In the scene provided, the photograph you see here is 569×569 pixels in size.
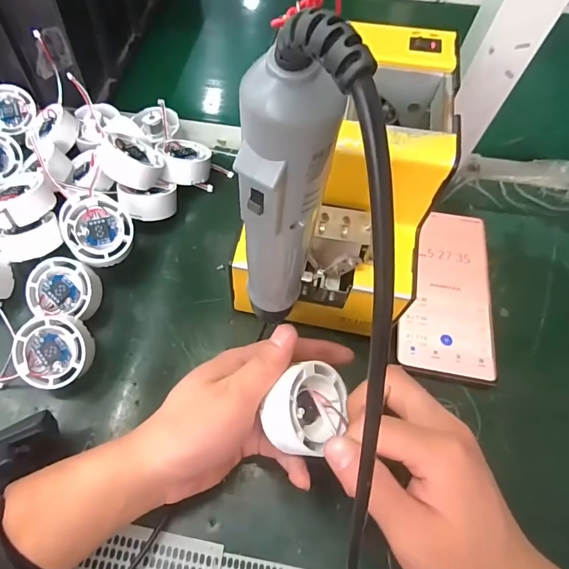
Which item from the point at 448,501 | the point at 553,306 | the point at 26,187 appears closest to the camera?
the point at 448,501

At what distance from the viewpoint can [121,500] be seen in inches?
8.87

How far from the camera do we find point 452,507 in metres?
0.212

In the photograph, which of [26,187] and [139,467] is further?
[26,187]

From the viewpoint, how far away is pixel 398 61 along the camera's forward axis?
12.14 inches

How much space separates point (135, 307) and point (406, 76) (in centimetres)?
27.0

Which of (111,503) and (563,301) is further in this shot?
(563,301)

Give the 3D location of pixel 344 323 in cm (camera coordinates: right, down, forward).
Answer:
(4.4, 3.0, 33.5)

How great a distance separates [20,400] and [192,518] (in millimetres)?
163

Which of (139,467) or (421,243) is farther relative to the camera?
(421,243)

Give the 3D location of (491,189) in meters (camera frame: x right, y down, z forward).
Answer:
(0.194, -0.091, 0.440)

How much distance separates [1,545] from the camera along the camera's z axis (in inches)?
8.03

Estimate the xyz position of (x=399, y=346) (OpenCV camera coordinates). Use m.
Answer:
(0.088, 0.050, 0.351)

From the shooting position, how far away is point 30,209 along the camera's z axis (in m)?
0.335

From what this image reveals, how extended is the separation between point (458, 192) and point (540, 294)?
0.386 ft

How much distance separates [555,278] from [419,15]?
0.751 meters

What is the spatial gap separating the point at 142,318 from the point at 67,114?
23.6cm

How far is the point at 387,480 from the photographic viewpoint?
0.731 ft

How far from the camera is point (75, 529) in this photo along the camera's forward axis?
0.715ft

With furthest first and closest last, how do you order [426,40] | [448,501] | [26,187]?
[26,187] → [426,40] → [448,501]

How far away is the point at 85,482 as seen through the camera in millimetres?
220

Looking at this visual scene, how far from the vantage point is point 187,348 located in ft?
1.103

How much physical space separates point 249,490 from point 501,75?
0.362 meters
